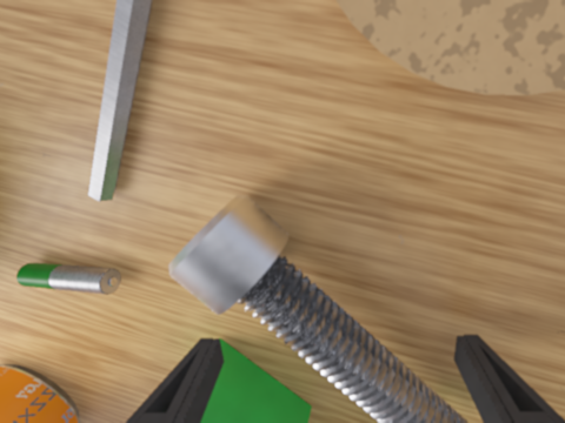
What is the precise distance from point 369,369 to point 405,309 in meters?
0.025

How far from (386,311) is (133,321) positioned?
11.6 cm

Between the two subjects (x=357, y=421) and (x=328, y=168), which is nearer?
(x=328, y=168)

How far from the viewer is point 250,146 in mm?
97

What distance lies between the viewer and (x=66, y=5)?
0.314 feet

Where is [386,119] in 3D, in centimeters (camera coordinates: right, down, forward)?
(2.7, -2.4, 8.0)

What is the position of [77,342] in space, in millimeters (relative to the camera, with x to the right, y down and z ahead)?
(-106, 69, 181)

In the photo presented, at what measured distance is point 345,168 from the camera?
9.0 centimetres

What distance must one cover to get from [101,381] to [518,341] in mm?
210

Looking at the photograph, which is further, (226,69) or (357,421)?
(357,421)

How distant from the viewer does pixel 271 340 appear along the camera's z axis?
0.438 feet

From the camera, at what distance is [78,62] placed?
0.103 metres

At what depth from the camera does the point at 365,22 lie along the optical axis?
69 mm

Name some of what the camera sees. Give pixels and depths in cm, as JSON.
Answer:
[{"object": "block", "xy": [252, 395], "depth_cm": 13.3}, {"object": "bolt", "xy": [300, 314], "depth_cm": 9.1}, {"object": "battery", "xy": [70, 277], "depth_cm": 13.9}]

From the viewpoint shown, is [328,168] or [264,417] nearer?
[328,168]

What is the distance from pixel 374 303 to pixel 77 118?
117 mm

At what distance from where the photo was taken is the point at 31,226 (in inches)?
5.78

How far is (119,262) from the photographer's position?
0.140m
